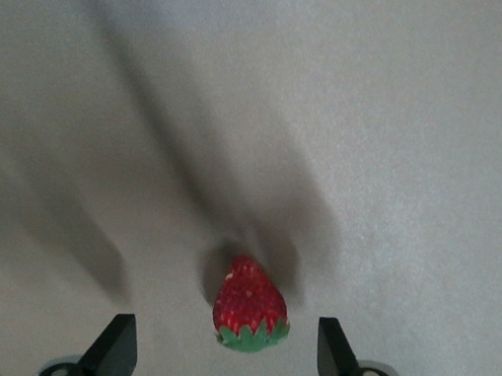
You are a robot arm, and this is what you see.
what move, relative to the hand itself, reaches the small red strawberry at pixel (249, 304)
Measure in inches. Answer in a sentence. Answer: Expressed in the hand's own frame, the displacement to the small red strawberry at pixel (249, 304) is 0.4 in right, 0.9 in up and 0.6 in back.
